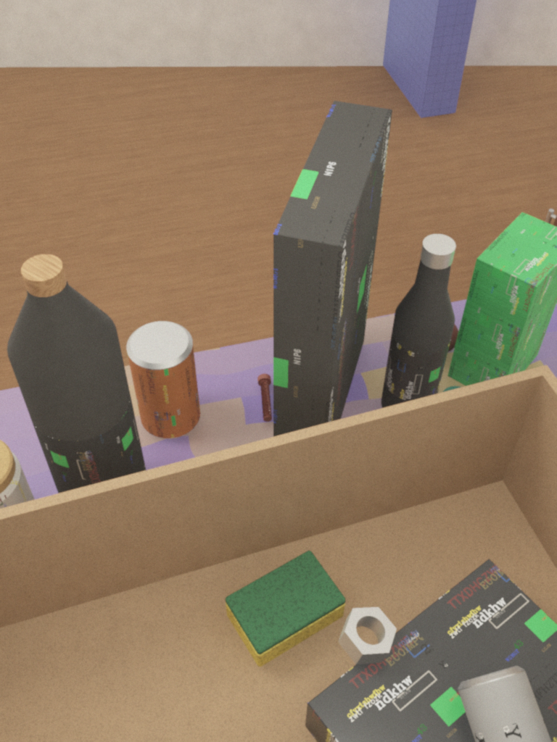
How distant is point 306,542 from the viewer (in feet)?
2.593

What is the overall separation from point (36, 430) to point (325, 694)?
12.82 inches

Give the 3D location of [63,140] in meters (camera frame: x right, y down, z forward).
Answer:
(-0.679, -0.728, 2.546)

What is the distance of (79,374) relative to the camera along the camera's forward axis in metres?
0.626

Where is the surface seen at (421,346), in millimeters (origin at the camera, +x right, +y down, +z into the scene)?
(141, -25, 797)

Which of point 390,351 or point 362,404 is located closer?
point 390,351

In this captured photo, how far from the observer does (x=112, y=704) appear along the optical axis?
0.687 metres

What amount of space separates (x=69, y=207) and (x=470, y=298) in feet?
5.677

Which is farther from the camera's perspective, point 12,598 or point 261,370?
point 261,370

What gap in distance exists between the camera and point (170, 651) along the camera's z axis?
71.8cm

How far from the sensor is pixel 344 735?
61.8 centimetres

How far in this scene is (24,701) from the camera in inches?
27.11

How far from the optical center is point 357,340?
2.930ft

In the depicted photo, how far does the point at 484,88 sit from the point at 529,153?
39.4 cm

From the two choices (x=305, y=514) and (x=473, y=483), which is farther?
(x=473, y=483)

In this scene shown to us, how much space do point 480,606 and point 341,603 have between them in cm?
12.0

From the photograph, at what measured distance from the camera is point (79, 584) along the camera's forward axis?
2.364 ft

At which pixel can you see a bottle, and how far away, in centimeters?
[421,327], 78.3 centimeters
